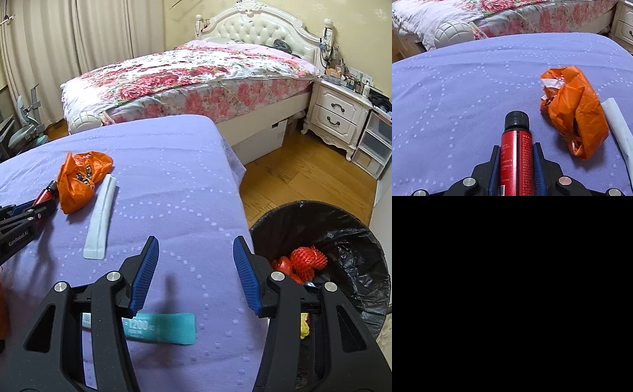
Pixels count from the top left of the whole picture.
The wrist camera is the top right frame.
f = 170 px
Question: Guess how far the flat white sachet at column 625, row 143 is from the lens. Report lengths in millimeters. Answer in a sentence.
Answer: By my estimate, the flat white sachet at column 625, row 143 is 112 mm from the camera.

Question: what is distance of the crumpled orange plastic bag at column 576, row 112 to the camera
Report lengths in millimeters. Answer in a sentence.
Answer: The camera sees the crumpled orange plastic bag at column 576, row 112 at a depth of 107 mm.

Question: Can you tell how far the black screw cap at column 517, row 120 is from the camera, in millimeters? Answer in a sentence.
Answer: In camera coordinates, the black screw cap at column 517, row 120 has a depth of 122 mm.

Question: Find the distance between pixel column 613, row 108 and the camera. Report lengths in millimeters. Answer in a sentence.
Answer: The camera's distance to pixel column 613, row 108 comes out to 132 mm.

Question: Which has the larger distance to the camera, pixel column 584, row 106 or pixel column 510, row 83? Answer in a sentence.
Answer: Between pixel column 584, row 106 and pixel column 510, row 83, the greater distance from the camera belongs to pixel column 510, row 83.

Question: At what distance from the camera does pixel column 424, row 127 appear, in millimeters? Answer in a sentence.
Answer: The camera depth at pixel column 424, row 127 is 144 mm.

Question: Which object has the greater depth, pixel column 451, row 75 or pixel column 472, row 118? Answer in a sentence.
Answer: Of pixel column 451, row 75 and pixel column 472, row 118, the one farther from the camera is pixel column 451, row 75.

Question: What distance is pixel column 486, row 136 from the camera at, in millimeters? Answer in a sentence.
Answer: In this image, the depth of pixel column 486, row 136 is roughly 136 mm.

